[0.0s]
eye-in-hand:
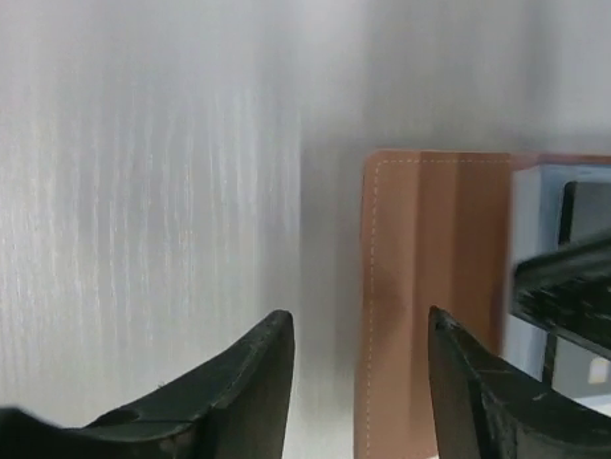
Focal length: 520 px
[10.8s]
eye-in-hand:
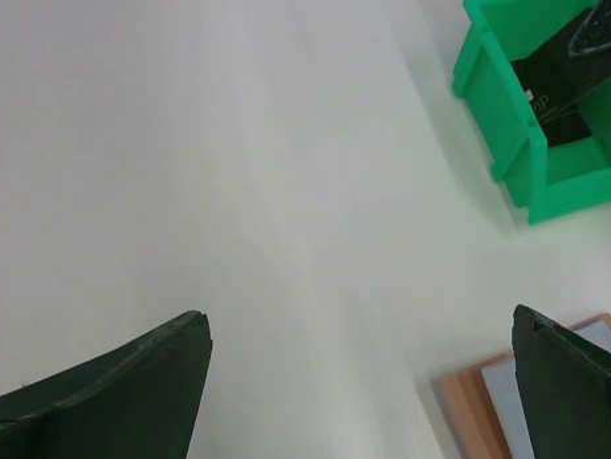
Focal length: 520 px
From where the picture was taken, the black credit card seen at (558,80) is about 40.7 cm away.
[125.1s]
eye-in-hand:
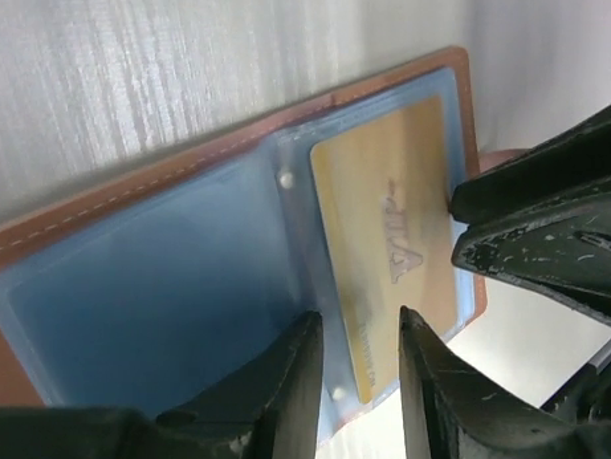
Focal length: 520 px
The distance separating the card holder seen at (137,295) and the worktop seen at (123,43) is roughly 5.0 cm.
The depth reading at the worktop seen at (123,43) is 10.5 cm.
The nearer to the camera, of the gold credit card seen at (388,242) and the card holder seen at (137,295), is the card holder.
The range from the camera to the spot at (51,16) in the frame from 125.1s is 9.7 cm.
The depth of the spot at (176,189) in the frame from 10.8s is 42.1 cm.
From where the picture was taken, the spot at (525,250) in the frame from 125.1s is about 13.8 cm away.
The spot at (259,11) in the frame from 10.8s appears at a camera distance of 49.9 cm.
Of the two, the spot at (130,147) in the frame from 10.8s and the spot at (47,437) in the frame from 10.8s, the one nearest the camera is the spot at (47,437) in the frame from 10.8s.
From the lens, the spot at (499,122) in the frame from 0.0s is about 18.0 cm away.
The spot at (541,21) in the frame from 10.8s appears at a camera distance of 42.8 cm.
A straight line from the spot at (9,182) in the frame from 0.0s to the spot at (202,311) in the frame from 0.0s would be 6.5 cm long.
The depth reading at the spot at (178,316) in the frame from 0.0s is 16.9 cm.
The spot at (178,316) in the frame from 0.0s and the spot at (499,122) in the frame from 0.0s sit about 12.8 cm from each other.
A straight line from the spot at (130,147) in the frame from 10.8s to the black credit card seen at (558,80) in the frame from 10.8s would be 35.2 cm long.
